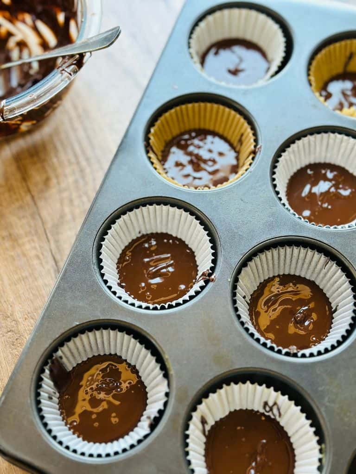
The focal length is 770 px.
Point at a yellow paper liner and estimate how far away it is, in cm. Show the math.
Location: (206, 121)
Edge pixels: (149, 133), (254, 136)
Apparent size = sqrt((254 - 149)^2 + (136 - 133)^2) = 105 px
Actual size ≈ 6.6 cm
Distance = focal length * actual size / apparent size = 770 * 6.6 / 105 = 48.4 cm
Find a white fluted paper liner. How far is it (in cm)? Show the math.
Location: (86, 352)
Edge pixels: (59, 440), (140, 343)
Apparent size = sqrt((140 - 59)^2 + (440 - 343)^2) = 126 px
Actual size ≈ 6.7 cm
Distance = focal length * actual size / apparent size = 770 * 6.7 / 126 = 40.9 cm
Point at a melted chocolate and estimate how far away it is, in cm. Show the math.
Location: (101, 398)
Edge pixels: (59, 396), (146, 399)
Apparent size = sqrt((146 - 59)^2 + (399 - 396)^2) = 87 px
Actual size ≈ 4.7 cm
Distance = focal length * actual size / apparent size = 770 * 4.7 / 87 = 41.6 cm
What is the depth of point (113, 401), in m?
0.41
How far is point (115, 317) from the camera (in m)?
0.42
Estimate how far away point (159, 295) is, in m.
0.44
